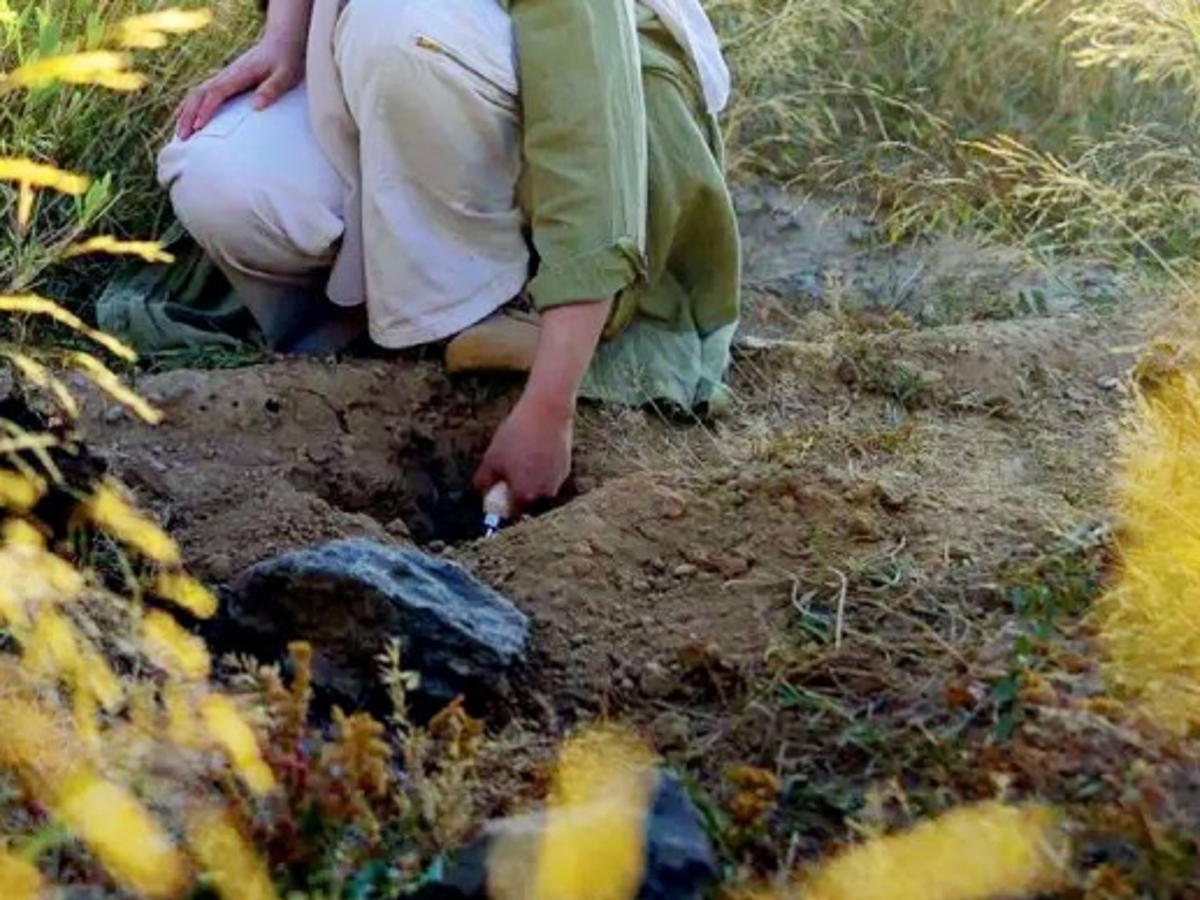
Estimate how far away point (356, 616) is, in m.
2.12
